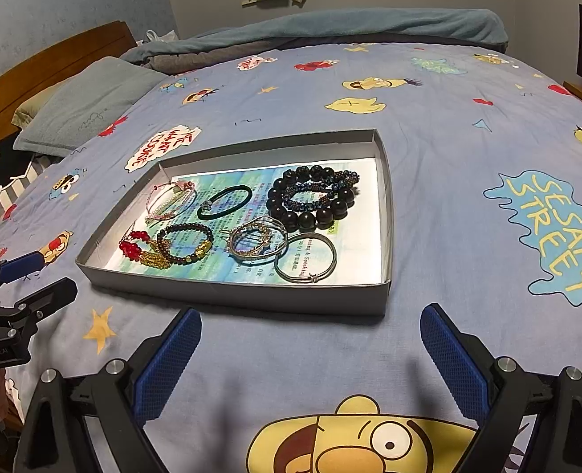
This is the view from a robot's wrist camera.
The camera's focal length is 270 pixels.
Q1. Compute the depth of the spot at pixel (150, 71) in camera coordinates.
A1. Around 1.028 metres.

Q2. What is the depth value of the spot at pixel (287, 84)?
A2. Around 0.568 metres.

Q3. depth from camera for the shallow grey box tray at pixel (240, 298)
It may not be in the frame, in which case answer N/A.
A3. Around 0.167 metres.

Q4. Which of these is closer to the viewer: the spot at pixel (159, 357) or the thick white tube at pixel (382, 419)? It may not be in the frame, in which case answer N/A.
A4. N/A

